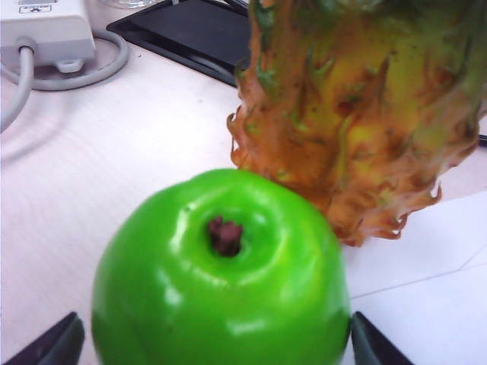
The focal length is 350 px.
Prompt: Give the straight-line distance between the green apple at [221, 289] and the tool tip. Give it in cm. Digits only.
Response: 2.4

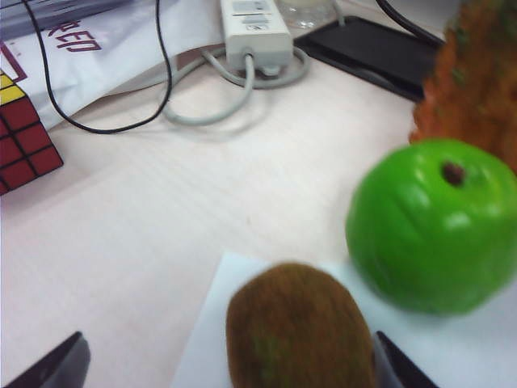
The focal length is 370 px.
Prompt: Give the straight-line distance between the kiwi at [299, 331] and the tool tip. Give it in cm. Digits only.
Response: 3.8

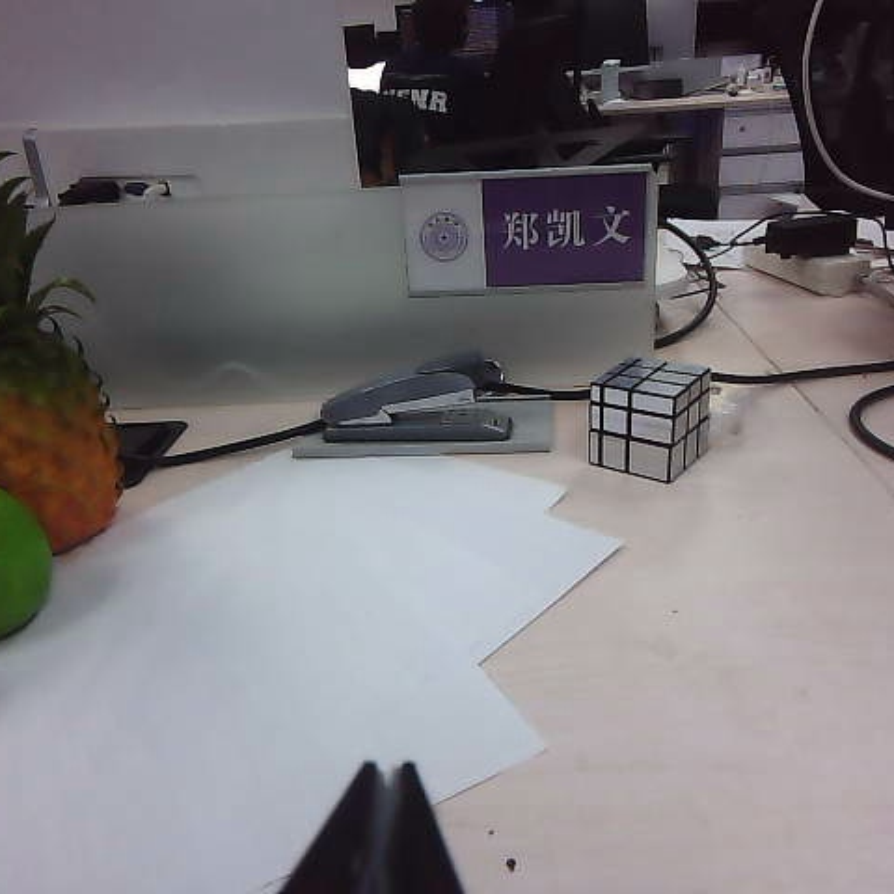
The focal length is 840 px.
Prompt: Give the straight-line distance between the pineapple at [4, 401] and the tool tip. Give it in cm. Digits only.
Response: 41.9

